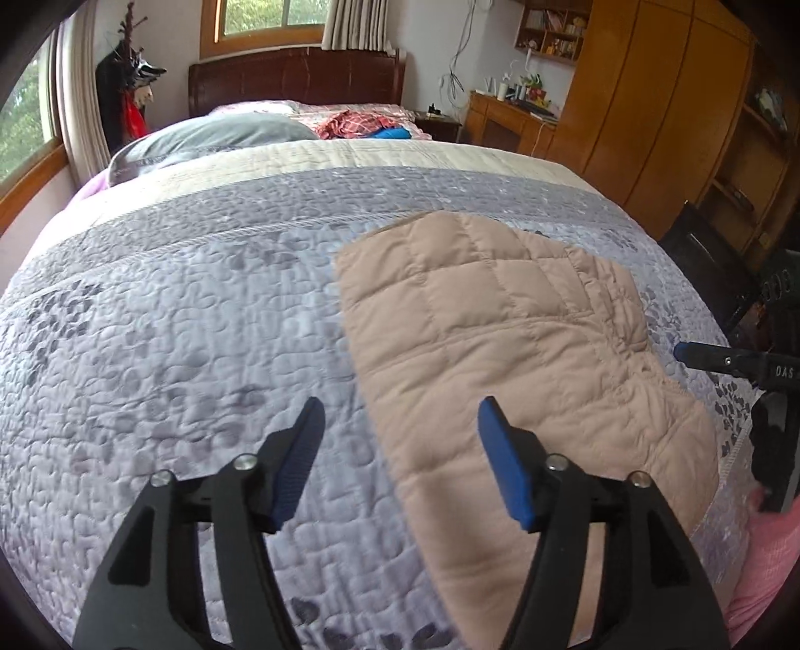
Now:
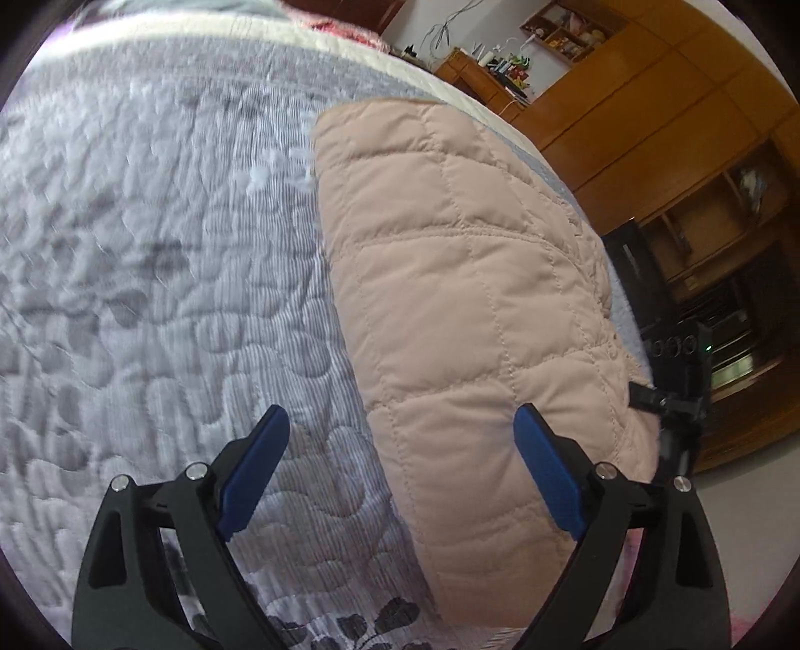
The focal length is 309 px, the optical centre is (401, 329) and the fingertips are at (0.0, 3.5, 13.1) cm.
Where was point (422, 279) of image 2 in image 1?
[412, 392]
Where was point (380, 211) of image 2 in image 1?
[379, 344]
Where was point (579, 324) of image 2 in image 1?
[562, 391]
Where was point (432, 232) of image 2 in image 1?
[418, 351]
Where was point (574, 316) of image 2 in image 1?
[558, 384]
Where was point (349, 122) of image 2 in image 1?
[354, 263]
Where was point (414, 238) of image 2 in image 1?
[406, 360]
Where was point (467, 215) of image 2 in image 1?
[445, 328]
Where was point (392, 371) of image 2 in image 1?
[398, 459]
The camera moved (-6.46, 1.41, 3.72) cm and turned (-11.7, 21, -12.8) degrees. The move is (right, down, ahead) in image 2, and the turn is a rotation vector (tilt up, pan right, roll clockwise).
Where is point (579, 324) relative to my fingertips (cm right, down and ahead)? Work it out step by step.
Match in image 1: (562, 391)
Lens distortion: noticeable, but triangulation still works here
With the camera's turn undone = (562, 391) rotated by (11.7, -21, 12.8) degrees = (426, 342)
Disparity in x = 426 − 579 = -153 px
Pixels from centre = 426 − 401 = 25 px
Depth = (focal length × move right − pixels from centre × move ahead) / disparity = (309 × (-6.46) − 25 × 3.72) / (-153) = (-1996.14 − 93) / (-153) = -2089.14 / (-153) = 13.7 cm
Right of the camera ≈ 9.0 cm
Down from the camera ≈ -0.3 cm
Offset = (right, down, depth) − fingertips = (9.0, -0.3, 13.7) − (0.0, 3.5, 13.1) = (9.0, -3.8, 0.6) cm
Between the fingers? no
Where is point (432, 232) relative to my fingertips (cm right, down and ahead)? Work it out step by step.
Match in image 1: (418, 351)
Lens distortion: small
With the camera's turn undone = (418, 351) rotated by (11.7, -21, 12.8) degrees = (303, 277)
Disparity in x = 303 − 432 = -129 px
Pixels from centre = 303 − 401 = -98 px
Depth = (focal length × move right − pixels from centre × move ahead) / disparity = (309 × (-6.46) − (-98) × 3.72) / (-129) = (-1996.14 − (-364.56)) / (-129) = -1631.58 / (-129) = 12.6 cm
Right of the camera ≈ 1.3 cm
Down from the camera ≈ -4.2 cm
Offset = (right, down, depth) − fingertips = (1.3, -4.2, 12.6) − (0.0, 3.5, 13.1) = (1.3, -7.7, -0.5) cm
Between the fingers? no
